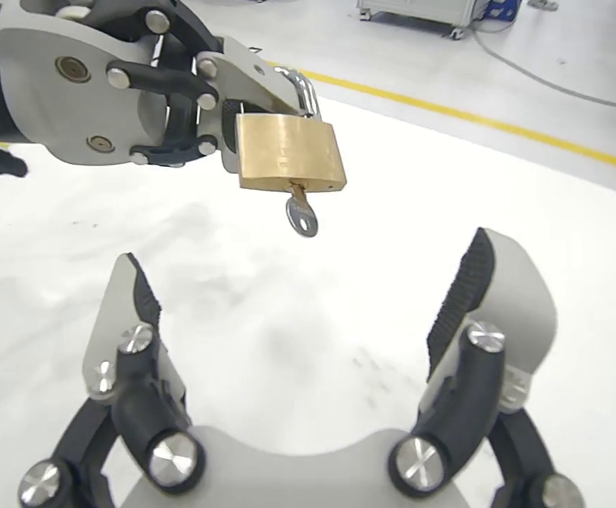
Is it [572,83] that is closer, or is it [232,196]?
[232,196]

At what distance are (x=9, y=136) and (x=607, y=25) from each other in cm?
453.8

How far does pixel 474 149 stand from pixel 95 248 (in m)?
0.434

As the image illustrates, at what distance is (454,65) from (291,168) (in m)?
2.652

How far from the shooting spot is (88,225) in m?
0.319

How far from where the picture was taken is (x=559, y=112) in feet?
6.054

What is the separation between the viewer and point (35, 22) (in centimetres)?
9.5

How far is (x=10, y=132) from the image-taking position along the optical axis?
5.06 inches

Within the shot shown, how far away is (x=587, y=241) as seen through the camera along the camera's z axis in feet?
1.036

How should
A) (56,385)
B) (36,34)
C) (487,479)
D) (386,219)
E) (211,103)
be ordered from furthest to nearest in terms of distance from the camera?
(386,219) > (56,385) > (487,479) > (211,103) > (36,34)

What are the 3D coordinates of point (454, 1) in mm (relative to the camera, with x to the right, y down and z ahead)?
(1163, -1972, 2481)

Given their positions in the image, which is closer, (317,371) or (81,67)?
(81,67)

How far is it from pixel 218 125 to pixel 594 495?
0.961 ft

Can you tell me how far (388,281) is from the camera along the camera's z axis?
0.285 metres

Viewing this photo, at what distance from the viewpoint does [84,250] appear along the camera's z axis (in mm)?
301

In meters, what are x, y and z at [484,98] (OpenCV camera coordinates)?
(1.041, -0.911, 1.930)

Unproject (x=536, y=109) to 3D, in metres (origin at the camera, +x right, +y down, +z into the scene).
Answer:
(1.297, -0.812, 1.856)

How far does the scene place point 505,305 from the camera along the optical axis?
0.271 feet

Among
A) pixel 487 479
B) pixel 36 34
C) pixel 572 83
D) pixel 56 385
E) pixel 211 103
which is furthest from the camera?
pixel 572 83

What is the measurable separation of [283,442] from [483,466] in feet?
0.392

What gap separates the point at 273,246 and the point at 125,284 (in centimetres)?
21.2

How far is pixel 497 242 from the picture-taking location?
0.307ft

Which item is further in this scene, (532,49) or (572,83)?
(532,49)
